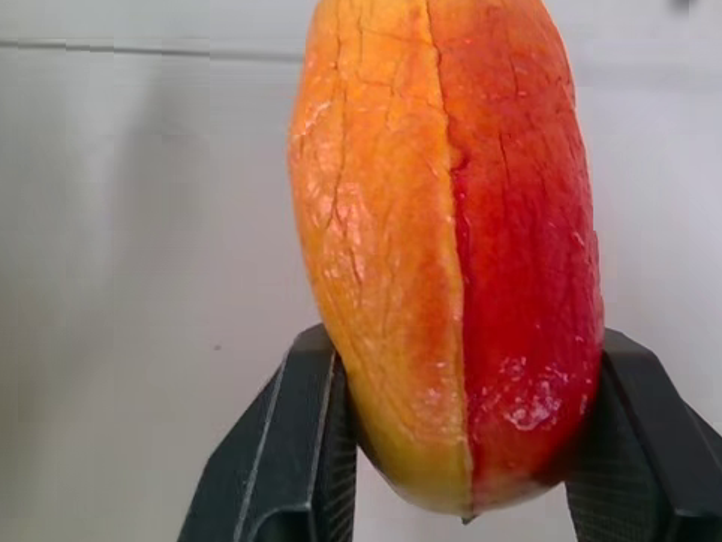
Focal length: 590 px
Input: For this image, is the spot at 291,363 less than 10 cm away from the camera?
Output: Yes
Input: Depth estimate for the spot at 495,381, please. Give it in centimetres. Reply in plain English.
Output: 6.1 cm from the camera.
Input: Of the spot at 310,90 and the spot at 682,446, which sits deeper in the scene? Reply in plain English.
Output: The spot at 310,90 is further away.
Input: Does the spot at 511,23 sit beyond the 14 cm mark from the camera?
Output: No
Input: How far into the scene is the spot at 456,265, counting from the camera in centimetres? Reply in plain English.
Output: It's roughly 6.1 cm from the lens.
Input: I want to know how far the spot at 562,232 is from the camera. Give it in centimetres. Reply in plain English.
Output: Its depth is about 6.6 cm.
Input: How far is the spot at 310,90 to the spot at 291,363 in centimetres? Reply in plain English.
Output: About 3.6 cm apart.
